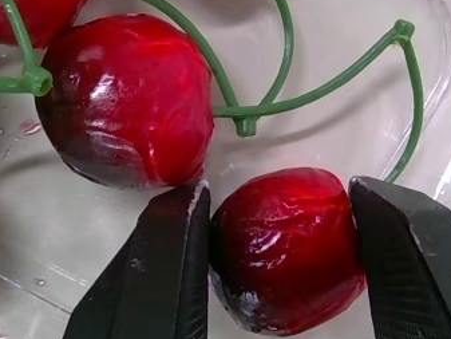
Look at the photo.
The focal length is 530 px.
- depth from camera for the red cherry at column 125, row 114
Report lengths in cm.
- Roughly 8.1 centimetres.
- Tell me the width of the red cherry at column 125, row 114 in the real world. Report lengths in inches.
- That'd be about 1.1 inches.
